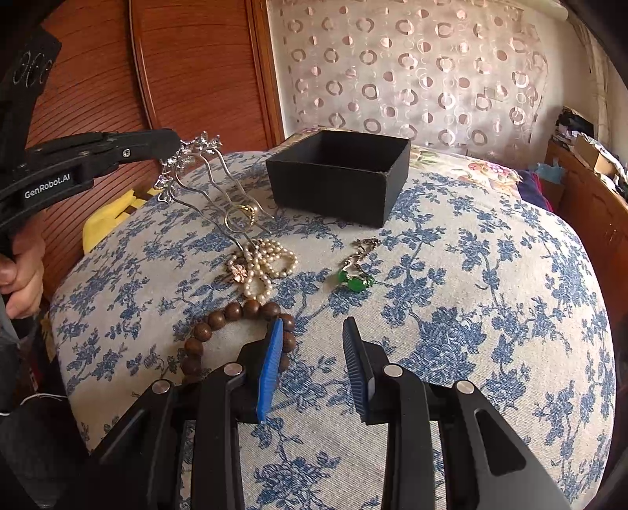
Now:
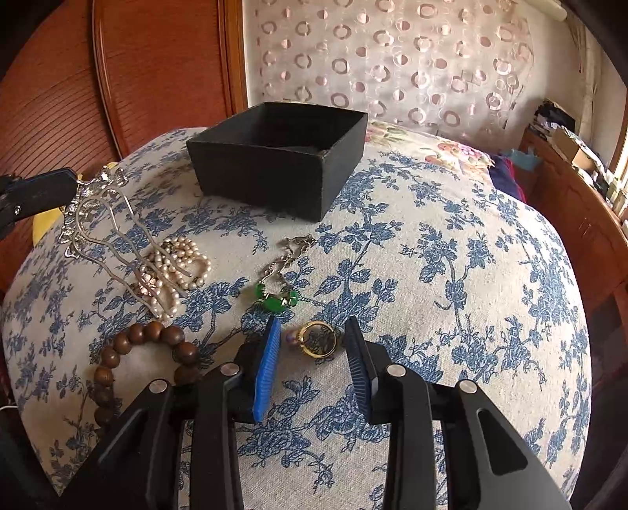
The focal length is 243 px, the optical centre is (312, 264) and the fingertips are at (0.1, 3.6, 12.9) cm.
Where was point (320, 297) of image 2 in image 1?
[390, 281]
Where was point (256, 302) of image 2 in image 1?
[339, 285]
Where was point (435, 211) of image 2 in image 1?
[470, 219]
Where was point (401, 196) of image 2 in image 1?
[442, 208]
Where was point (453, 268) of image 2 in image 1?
[487, 261]
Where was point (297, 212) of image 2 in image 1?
[363, 220]
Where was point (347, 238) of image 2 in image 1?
[405, 240]
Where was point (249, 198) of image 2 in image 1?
[321, 209]
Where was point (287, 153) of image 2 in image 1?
[356, 172]
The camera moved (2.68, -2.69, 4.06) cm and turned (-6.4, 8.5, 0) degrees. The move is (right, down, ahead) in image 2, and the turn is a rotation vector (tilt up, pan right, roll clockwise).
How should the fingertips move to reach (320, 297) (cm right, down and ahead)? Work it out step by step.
Same point in image 1: (390, 281)
Lens distortion: small
Corrected for the turn = (390, 281) rotated by (6.4, -8.5, 0) degrees = (352, 254)
Parallax in y = 254 - 297 = -43 px
Pixels from centre = 254 - 264 = -10 px
Depth = (focal length · move down - pixels from centre · move ahead) / parallax = (243 · (-2.69) - (-10) · 4.06) / (-43) = (-653.67 - (-40.6)) / (-43) = -613.07 / (-43) = 14.3 cm
Right of the camera = (x - centre x) · depth / focal length = (320 - 312) · 14.3 / 243 = 0.5 cm
Down from the camera = (y - centre y) · depth / focal length = (297 - 264) · 14.3 / 243 = 1.9 cm
Offset = (right, down, depth) - fingertips = (0.5, 1.9, 14.3) - (0.1, 3.6, 12.9) = (0.4, -1.7, 1.4) cm
Is that point where the fingertips would close? no
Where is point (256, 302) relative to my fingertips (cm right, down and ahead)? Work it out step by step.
Same point in image 1: (339, 285)
Lens distortion: small
Corrected for the turn = (339, 285) rotated by (6.4, -8.5, 0) degrees = (303, 258)
Parallax in x = 303 - 256 = 47 px
Pixels from centre = 303 - 312 = -9 px
Depth = (focal length · move right - pixels from centre · move ahead) / parallax = (243 · 2.68 - (-9) · 4.06) / 47 = (651.24 - (-36.54)) / 47 = 687.78 / 47 = 14.6 cm
Right of the camera = (x - centre x) · depth / focal length = (256 - 312) · 14.6 / 243 = -3.4 cm
Down from the camera = (y - centre y) · depth / focal length = (302 - 264) · 14.6 / 243 = 2.3 cm
Offset = (right, down, depth) - fingertips = (-3.4, 2.3, 14.6) - (0.1, 3.6, 12.9) = (-3.5, -1.3, 1.7) cm
Is that point where the fingertips would close? no
